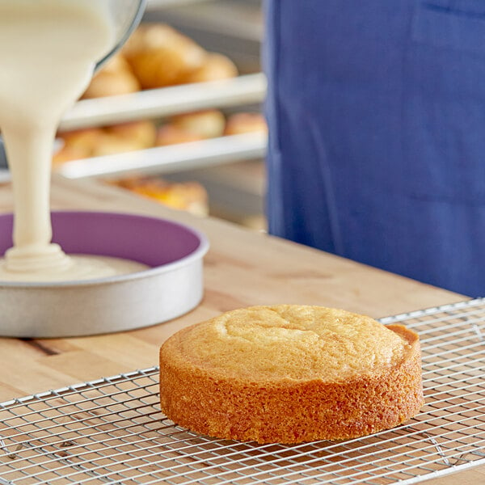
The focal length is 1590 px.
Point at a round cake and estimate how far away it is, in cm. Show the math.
Position in the image: (291, 375)
Endpoints: (160, 377), (419, 373)
Span in the image = sqrt((419 - 160)^2 + (377 - 373)^2) = 259 px
Physical span: about 19.8 cm
Depth = focal length * physical span / span in the image = 1590 * 19.8 / 259 = 121.6 cm
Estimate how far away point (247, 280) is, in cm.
165.3
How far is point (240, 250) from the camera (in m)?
1.766
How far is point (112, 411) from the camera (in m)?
1.263
